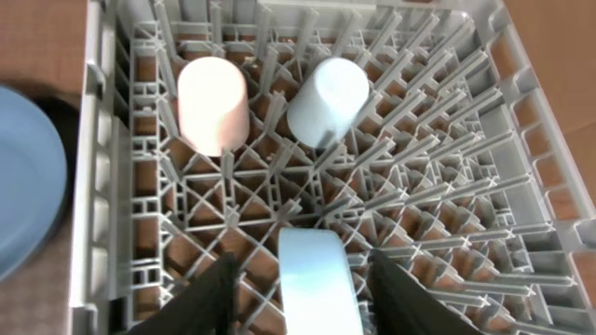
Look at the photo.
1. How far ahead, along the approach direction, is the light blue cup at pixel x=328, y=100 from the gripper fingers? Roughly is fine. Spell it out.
two hundred twenty-five millimetres
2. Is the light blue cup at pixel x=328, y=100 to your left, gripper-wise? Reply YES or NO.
NO
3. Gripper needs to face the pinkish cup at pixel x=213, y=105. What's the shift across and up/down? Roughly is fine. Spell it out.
left by seventy millimetres, then up by twelve millimetres
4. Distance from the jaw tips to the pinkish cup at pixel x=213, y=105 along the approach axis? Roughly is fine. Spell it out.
one hundred eighty-one millimetres
